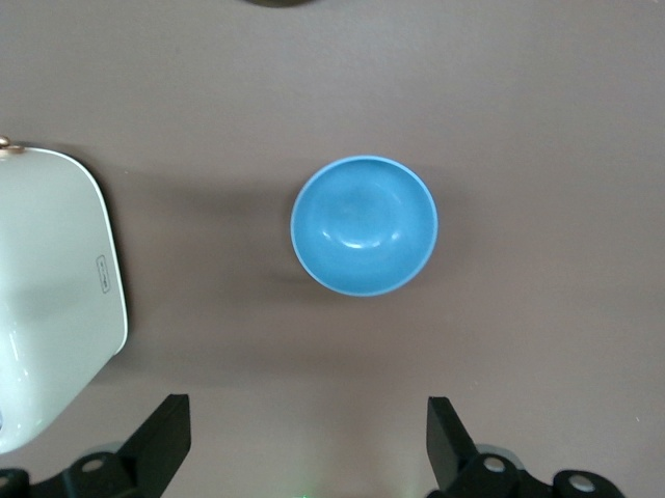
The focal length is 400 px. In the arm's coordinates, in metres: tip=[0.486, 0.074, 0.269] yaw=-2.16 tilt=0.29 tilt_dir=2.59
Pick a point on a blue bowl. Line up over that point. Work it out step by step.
Blue bowl: pixel (364, 217)
Spot straight below the gripper: (321, 221)
Gap right in the picture ≈ 0.043 m
Gap up in the picture ≈ 0.000 m
Picture right, in the arm's axes = (cos(yaw), sin(yaw)) = (cos(-2.16), sin(-2.16)) = (-0.556, -0.831)
Picture up, in the arm's axes = (-sin(yaw), cos(yaw)) = (0.831, -0.556)
Move = gap right × picture right + gap up × picture up = 0.043 × (-0.556, -0.831) + 0.000 × (0.831, -0.556) = (-0.024, -0.036) m
New position = tip + move = (0.486, 0.074) + (-0.024, -0.036) = (0.462, 0.038) m
Distance to move = √((-0.024)² + (-0.036)²) = 0.043 m
Already lined up (within 0.02 m)? 0.043 ≥ 0.02, so no
